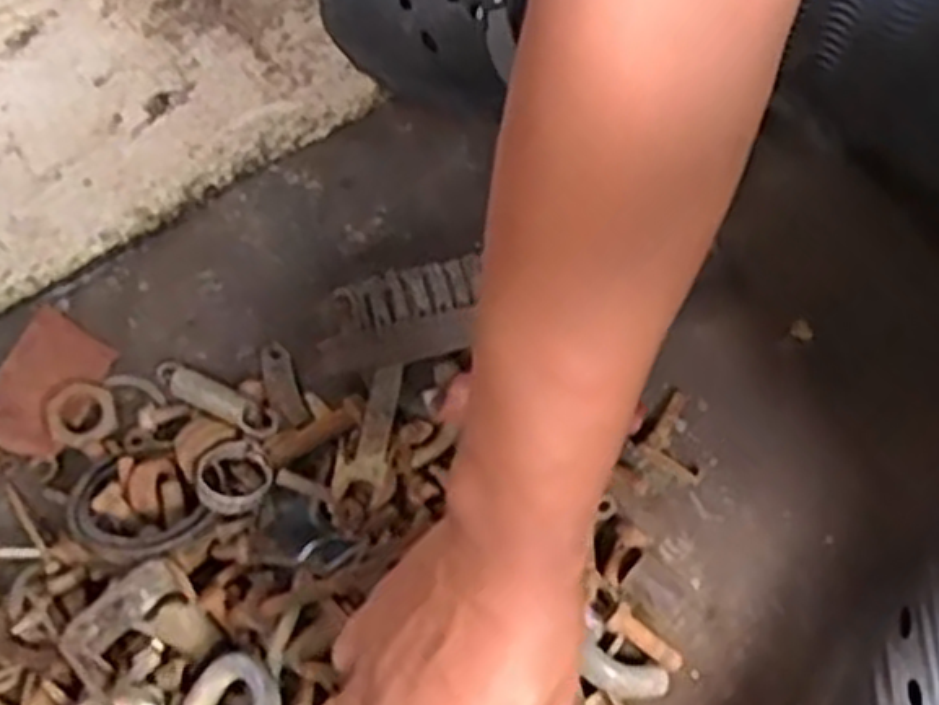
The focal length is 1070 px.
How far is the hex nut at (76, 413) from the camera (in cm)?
56.8
